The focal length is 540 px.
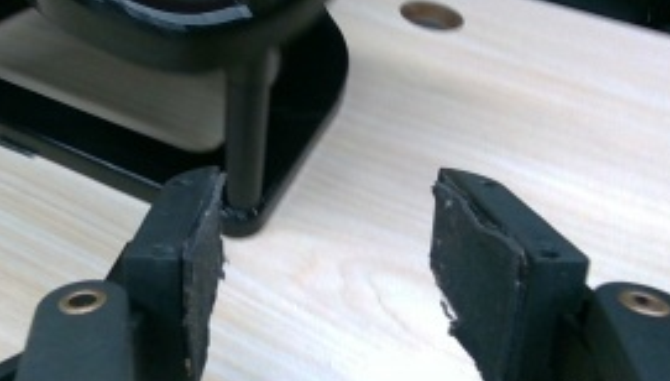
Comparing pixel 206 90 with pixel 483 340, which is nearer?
pixel 483 340

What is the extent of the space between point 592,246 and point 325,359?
0.147 metres

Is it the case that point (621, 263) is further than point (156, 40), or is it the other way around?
point (621, 263)

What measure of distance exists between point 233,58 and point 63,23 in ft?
0.211

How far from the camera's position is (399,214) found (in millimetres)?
265

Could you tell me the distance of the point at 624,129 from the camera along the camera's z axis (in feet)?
1.140

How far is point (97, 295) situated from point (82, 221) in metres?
0.182

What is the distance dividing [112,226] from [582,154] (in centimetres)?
25.8

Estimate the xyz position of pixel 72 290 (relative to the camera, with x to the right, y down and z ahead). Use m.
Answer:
(-0.035, 0.013, 0.068)

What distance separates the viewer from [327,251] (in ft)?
0.790

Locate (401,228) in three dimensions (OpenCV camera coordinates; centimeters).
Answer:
(3.1, 1.8, 25.8)

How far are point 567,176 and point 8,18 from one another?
0.359 metres

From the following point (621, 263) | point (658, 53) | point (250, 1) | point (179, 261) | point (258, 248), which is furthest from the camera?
point (658, 53)

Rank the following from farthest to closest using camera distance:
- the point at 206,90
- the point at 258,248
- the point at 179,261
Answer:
the point at 206,90, the point at 258,248, the point at 179,261

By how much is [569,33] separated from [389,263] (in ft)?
0.958

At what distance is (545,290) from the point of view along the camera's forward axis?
76mm

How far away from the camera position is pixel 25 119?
25.3cm

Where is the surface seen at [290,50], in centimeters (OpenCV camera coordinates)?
(-2.8, -8.7, 33.0)

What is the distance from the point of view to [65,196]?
23.7cm

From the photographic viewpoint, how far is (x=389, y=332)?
0.217 m

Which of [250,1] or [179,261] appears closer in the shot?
[179,261]

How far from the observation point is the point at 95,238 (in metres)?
0.224

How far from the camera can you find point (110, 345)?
59 mm
